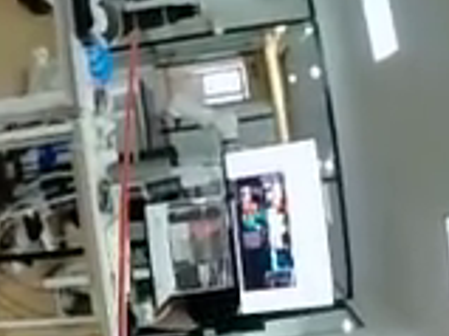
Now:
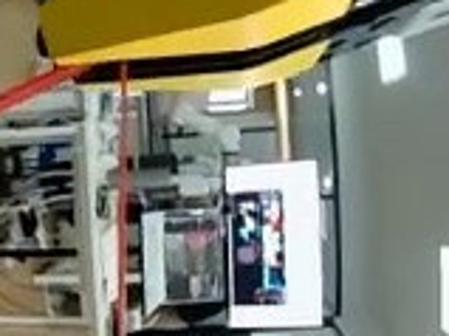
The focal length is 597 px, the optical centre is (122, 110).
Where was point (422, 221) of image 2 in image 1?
[425, 194]
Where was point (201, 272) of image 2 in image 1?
[209, 260]
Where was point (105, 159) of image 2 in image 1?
[104, 154]
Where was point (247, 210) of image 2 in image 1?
[249, 194]
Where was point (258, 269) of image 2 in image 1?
[265, 253]
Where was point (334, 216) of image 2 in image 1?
[338, 197]
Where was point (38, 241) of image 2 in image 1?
[43, 244]
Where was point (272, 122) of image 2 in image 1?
[269, 109]
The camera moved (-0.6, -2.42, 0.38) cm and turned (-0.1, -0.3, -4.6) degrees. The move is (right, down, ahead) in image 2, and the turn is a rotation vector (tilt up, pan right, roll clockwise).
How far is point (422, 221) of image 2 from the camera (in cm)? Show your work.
In image 1: (425, 194)
Lens distortion: too large to triangulate
Depth ≈ 386.6 cm
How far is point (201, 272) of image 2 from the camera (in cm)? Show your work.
In image 1: (209, 260)
Lens distortion: too large to triangulate
Depth ≈ 218.9 cm
